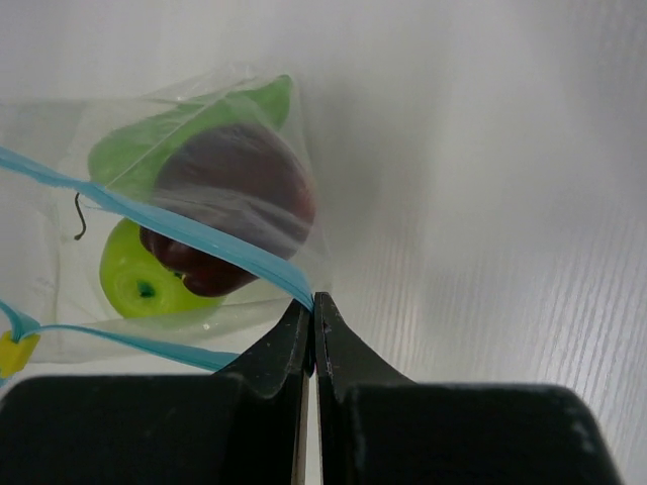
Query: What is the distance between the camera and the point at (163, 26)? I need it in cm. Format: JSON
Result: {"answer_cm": 33.7}
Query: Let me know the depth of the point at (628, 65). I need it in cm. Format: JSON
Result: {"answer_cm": 21.6}
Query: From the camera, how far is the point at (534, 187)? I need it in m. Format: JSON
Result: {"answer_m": 0.233}
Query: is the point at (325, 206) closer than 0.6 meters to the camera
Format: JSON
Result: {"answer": true}
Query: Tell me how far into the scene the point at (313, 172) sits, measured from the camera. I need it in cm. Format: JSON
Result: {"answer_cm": 28.4}
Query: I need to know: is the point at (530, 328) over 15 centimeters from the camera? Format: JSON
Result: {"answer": true}
